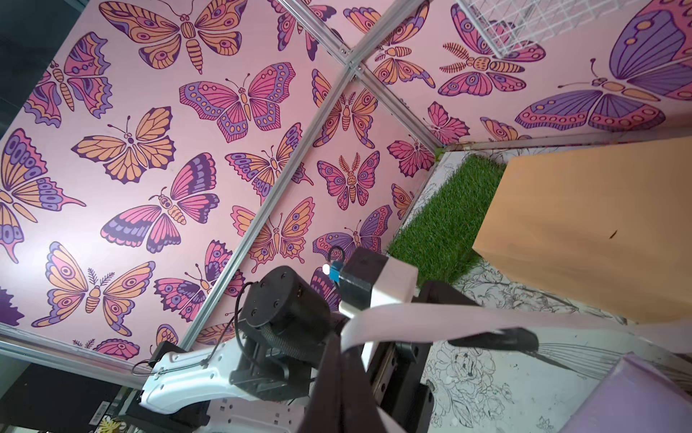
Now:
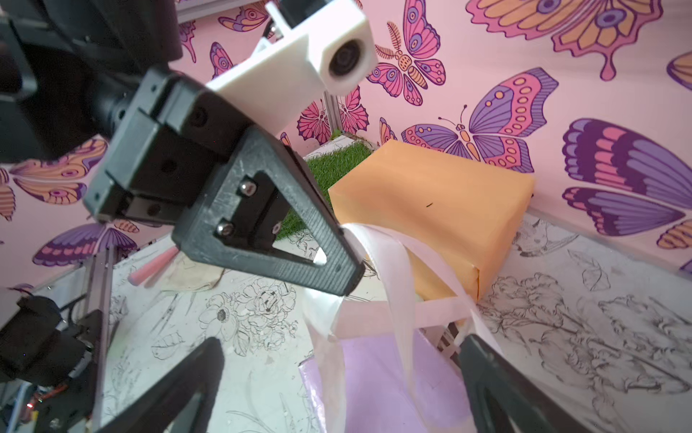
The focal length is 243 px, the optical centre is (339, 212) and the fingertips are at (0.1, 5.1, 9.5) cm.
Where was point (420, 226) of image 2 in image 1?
[615, 258]
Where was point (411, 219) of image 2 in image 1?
[599, 252]
